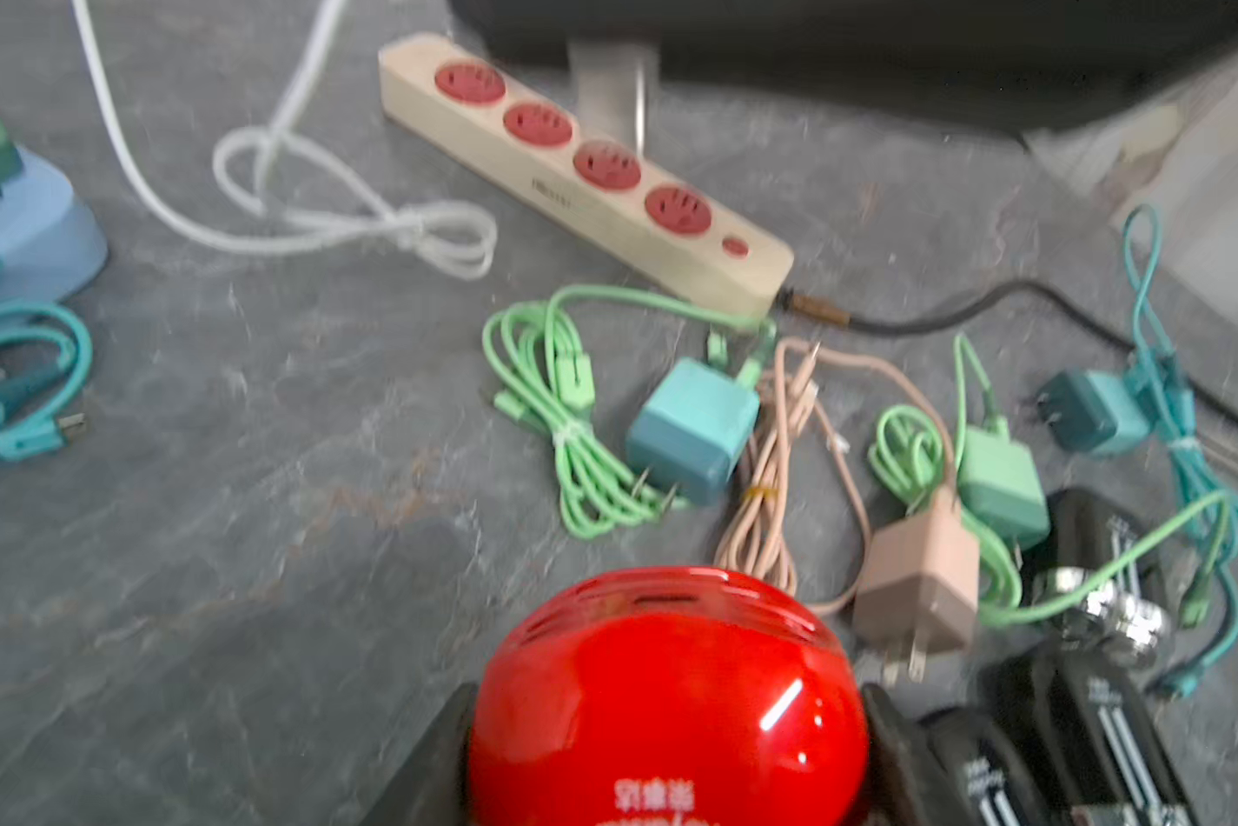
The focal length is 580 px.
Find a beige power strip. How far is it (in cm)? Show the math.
Position in the image: (606, 193)
Opposite edges: (379, 56), (775, 295)
Span in pixels = sqrt((775 - 379)^2 + (295 - 56)^2) = 463 px
Physical span ≈ 24.4 cm
Depth = focal length * physical span / span in pixels = 580 * 24.4 / 463 = 30.6 cm
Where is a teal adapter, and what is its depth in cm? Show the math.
Position in the image: (693, 425)
Opposite edges: (664, 488), (717, 371)
Span in pixels = sqrt((717 - 664)^2 + (488 - 371)^2) = 128 px
Physical span ≈ 5.0 cm
Depth = focal length * physical span / span in pixels = 580 * 5.0 / 128 = 22.7 cm
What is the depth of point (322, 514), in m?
0.203
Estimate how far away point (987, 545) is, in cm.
23.9
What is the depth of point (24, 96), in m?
0.269
